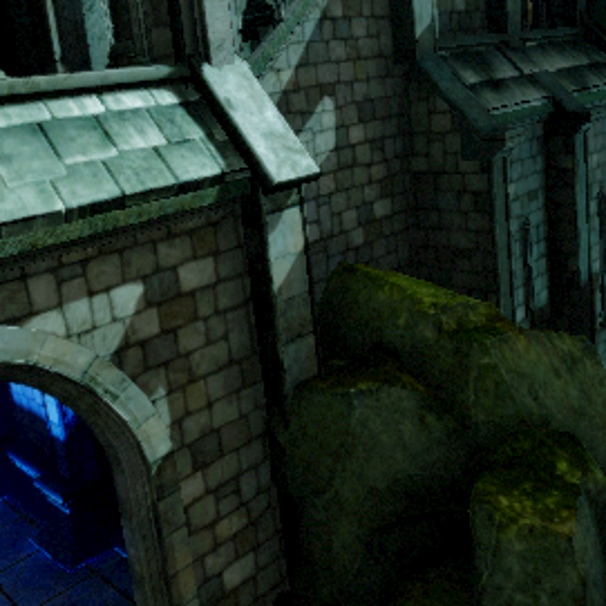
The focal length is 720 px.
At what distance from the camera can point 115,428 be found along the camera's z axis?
23.6ft

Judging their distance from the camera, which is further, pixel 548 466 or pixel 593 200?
pixel 593 200

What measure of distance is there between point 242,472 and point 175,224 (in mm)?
3116

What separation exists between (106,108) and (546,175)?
32.4ft

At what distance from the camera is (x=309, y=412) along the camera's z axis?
27.8 feet

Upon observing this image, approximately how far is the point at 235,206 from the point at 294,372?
6.81 feet

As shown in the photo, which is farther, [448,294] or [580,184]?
[580,184]

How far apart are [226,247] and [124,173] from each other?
5.41 ft

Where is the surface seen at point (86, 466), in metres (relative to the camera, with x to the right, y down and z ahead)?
(-3.57, 2.60, 11.53)

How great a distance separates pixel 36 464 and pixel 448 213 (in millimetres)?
8510

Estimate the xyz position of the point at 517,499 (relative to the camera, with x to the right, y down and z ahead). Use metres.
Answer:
(1.92, 1.77, 7.11)

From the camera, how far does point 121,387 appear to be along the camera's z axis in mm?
7045

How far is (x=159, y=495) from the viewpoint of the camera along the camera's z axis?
24.9ft

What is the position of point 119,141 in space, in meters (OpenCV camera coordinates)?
(-1.86, -1.62, 6.88)

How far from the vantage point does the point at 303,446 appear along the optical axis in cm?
846

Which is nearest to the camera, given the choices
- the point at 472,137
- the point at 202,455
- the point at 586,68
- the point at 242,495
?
the point at 202,455

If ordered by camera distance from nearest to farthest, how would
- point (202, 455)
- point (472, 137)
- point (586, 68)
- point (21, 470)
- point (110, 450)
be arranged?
point (110, 450) < point (202, 455) < point (472, 137) < point (21, 470) < point (586, 68)

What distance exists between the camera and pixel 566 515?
6.88 meters

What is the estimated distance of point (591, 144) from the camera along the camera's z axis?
15.7 meters

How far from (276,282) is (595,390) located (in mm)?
3859

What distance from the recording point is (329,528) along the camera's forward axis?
26.9ft

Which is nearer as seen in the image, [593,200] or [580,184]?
[580,184]

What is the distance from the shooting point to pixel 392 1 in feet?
38.5
